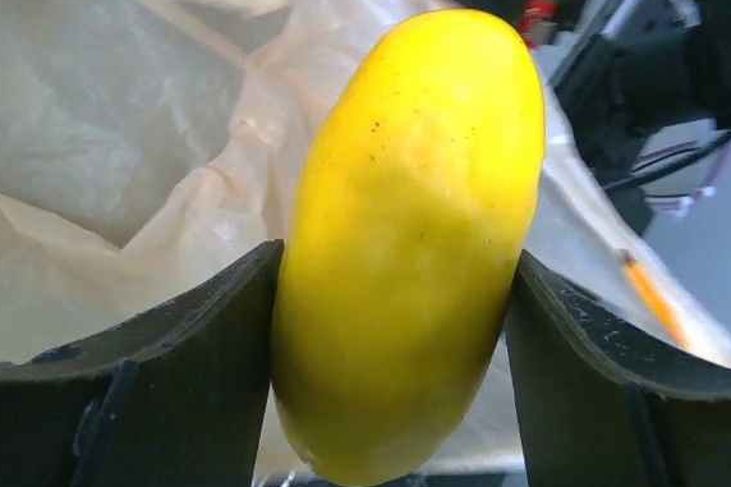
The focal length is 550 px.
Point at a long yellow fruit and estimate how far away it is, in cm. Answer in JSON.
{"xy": [414, 206], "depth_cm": 10.3}
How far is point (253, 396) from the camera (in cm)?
11.9
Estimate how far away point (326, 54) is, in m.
0.25
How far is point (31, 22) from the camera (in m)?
0.22
